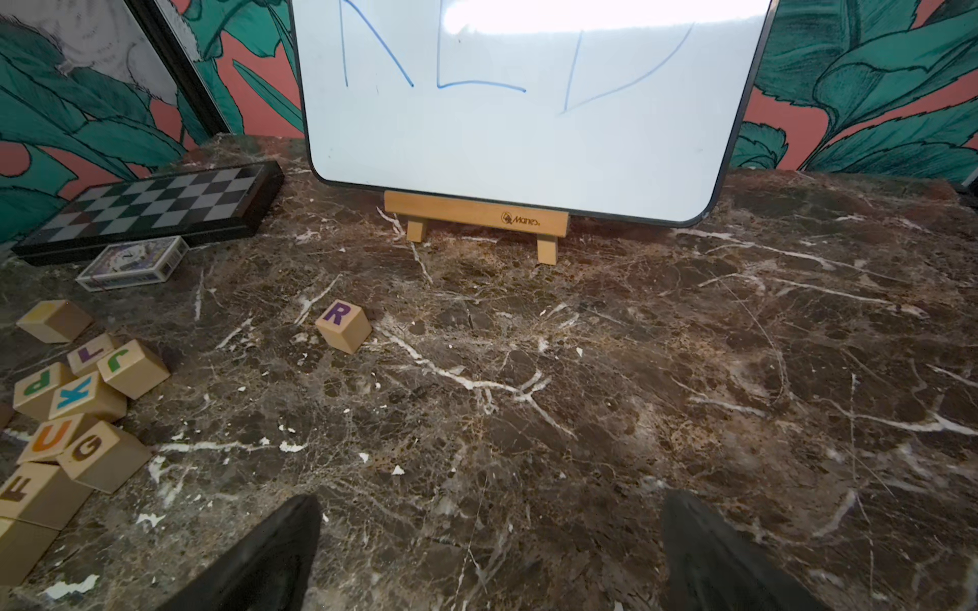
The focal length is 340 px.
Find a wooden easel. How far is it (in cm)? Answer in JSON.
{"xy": [538, 221], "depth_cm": 32.6}
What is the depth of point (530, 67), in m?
0.293
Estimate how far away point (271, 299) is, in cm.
36.0
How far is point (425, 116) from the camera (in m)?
0.332
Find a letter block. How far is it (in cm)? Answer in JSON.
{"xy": [344, 325], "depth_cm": 29.1}
